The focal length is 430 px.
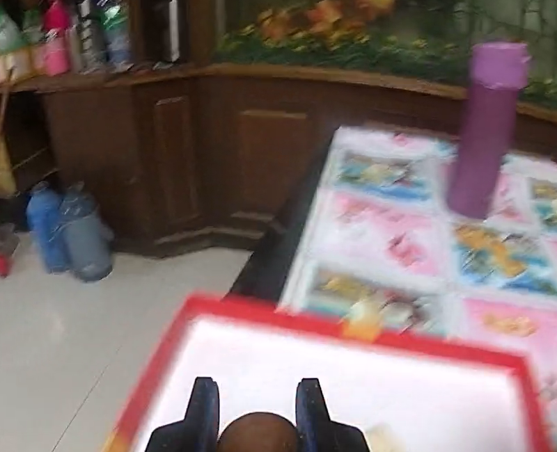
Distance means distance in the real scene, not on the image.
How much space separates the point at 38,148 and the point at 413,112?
1692 mm

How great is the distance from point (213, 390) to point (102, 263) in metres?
1.604

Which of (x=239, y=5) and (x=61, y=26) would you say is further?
(x=61, y=26)

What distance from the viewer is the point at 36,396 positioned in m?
1.090

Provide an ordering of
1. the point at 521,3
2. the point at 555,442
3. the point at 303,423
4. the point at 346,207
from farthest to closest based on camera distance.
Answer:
1. the point at 521,3
2. the point at 346,207
3. the point at 555,442
4. the point at 303,423

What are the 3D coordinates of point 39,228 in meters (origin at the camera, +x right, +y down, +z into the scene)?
(-0.927, -0.012, 1.489)

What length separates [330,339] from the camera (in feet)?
0.981

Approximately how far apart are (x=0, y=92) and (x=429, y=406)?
6.039 feet

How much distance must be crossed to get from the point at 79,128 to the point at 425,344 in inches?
59.31

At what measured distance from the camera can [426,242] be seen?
0.456 meters

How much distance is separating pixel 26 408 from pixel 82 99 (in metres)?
1.062

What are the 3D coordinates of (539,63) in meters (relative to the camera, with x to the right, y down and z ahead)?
(0.887, -0.580, 1.193)

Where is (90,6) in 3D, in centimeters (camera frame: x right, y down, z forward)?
(-73.2, -91.2, 145.3)

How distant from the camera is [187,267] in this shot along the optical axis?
1667mm

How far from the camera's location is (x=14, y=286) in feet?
5.019

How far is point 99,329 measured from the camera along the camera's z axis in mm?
1352

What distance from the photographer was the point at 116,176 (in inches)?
60.27

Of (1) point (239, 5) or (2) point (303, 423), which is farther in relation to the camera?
(1) point (239, 5)

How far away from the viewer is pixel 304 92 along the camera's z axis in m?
1.368

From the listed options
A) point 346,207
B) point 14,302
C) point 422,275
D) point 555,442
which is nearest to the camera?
point 555,442

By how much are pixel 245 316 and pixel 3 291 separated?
5.388 feet

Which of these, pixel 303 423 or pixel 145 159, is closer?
pixel 303 423

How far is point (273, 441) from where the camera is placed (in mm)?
97
